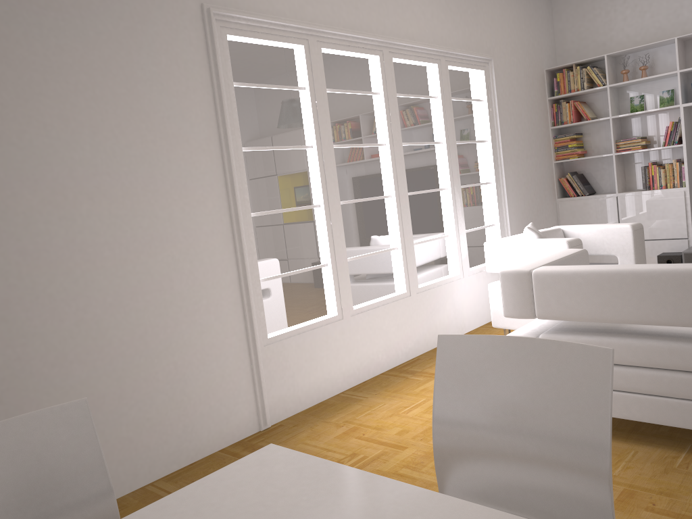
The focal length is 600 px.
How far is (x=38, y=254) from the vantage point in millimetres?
2727

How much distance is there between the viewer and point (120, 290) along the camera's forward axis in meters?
3.01

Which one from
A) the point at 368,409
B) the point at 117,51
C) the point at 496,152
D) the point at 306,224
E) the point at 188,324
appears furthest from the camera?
the point at 496,152

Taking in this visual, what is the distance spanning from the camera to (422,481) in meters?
2.76

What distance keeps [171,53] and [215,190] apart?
780 mm

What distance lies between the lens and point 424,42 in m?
5.02

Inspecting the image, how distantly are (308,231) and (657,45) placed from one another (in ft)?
14.6

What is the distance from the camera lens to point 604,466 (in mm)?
1330

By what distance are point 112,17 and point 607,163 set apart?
5506 millimetres

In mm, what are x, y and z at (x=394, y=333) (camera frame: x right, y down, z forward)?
(377, 666, 4613)

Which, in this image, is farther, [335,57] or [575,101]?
[575,101]

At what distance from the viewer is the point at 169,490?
2977 millimetres

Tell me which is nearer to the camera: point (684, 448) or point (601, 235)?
point (684, 448)

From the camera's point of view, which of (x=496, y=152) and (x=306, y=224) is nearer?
(x=306, y=224)

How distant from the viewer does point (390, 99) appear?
15.3 feet

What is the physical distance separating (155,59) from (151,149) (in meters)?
0.49

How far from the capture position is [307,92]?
4050 mm

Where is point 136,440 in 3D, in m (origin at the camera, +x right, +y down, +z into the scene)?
(-1.07, 0.98, 3.04)

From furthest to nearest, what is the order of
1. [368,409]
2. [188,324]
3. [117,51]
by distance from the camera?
[368,409], [188,324], [117,51]

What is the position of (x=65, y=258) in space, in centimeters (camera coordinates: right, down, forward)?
(-132, 5, 282)

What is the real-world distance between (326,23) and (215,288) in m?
2.03

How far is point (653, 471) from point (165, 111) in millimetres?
2934

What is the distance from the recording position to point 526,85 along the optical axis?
639 centimetres
